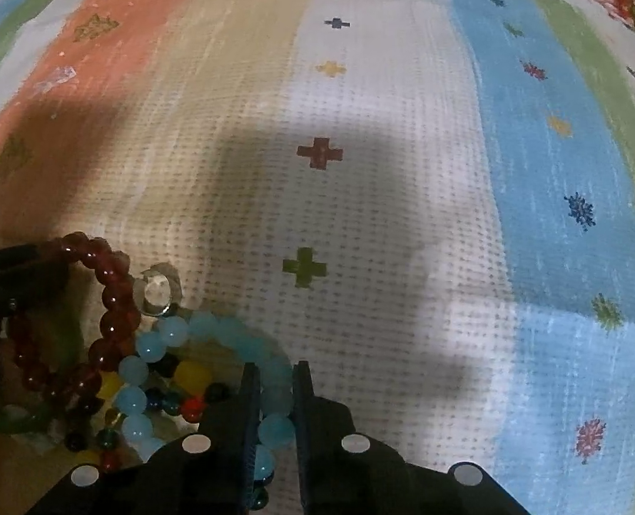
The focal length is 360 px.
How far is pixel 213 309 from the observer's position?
0.431ft

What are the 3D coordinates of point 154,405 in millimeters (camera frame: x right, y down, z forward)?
(-60, 55, 117)

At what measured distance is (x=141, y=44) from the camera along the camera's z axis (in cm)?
19.2

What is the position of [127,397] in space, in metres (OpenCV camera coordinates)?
(-0.069, 0.051, 0.112)

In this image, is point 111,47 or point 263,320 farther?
point 111,47

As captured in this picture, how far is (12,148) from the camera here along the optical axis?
16.0 cm

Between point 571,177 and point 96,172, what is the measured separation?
0.255 meters

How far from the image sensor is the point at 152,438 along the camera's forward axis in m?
0.109

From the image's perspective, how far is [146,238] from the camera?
0.462 ft

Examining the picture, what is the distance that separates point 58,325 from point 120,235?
0.049m

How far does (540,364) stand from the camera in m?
0.126

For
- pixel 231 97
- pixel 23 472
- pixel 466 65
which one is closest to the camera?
pixel 23 472

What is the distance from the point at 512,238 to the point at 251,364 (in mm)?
123

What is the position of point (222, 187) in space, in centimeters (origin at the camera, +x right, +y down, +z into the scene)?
(-4.0, -3.1, 15.1)

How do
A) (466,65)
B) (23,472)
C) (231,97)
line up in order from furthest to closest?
(466,65) → (231,97) → (23,472)

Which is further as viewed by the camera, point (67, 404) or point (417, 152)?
point (417, 152)

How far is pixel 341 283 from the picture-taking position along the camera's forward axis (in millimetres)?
136

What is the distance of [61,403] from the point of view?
0.111 meters

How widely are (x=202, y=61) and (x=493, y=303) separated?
198mm

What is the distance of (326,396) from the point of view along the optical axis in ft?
0.398

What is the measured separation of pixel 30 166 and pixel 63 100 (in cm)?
5.3

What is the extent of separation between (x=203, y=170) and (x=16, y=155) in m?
0.134
